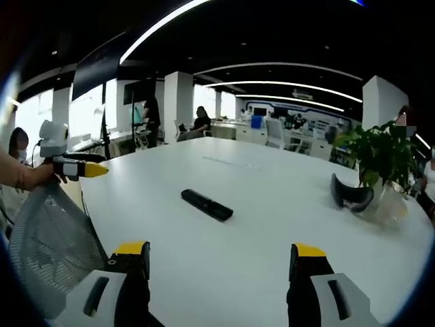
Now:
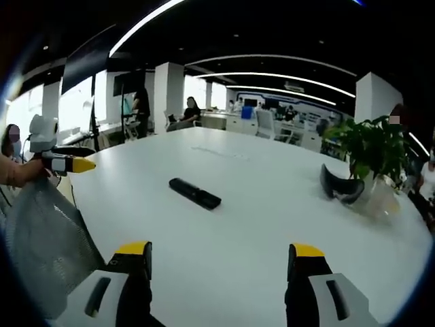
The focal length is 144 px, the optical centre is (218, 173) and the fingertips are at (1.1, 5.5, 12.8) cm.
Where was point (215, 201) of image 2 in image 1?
[227, 212]
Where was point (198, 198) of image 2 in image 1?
[210, 209]
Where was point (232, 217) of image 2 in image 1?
[243, 228]
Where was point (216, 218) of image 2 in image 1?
[227, 229]
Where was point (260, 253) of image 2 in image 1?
[269, 262]
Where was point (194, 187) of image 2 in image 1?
[205, 199]
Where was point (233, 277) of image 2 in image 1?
[242, 286]
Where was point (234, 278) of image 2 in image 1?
[243, 287]
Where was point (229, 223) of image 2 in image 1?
[240, 234]
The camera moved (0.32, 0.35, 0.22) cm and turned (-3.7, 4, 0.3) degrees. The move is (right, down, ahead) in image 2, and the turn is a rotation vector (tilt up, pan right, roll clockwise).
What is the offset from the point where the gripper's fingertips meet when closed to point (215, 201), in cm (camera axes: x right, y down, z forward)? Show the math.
Same point in image 1: (227, 212)
Lens distortion: small
Without the rotation = (227, 212) rotated by (3.7, -4, -0.3) degrees = (217, 202)
Shift in x = 217 - 215 = 2 px, too small to triangulate
Estimated depth: about 30.2 cm
Right of the camera = (x - centre x) * depth / focal length = (215 - 218) * 30.2 / 144 = -0.6 cm
Down from the camera = (y - centre y) * depth / focal length = (201 - 173) * 30.2 / 144 = 5.9 cm
From the fingertips = (right, down, depth) - fingertips = (-0.6, 5.9, 30.2) - (1.1, 5.5, 12.8) = (-1.7, 0.4, 17.4) cm
Between the fingers? no
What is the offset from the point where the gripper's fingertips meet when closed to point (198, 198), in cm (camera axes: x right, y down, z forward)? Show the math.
Same point in image 1: (210, 209)
Lens distortion: small
Without the rotation = (210, 209) rotated by (3.7, -4, -0.3) degrees = (200, 200)
Shift in x = 200 - 198 = 2 px, too small to triangulate
Estimated depth: about 31.0 cm
Right of the camera = (x - centre x) * depth / focal length = (198 - 218) * 31.0 / 144 = -4.3 cm
Down from the camera = (y - centre y) * depth / focal length = (198 - 173) * 31.0 / 144 = 5.4 cm
From the fingertips = (right, down, depth) - fingertips = (-4.3, 5.4, 31.0) - (1.1, 5.5, 12.8) = (-5.4, -0.1, 18.2) cm
Between the fingers? no
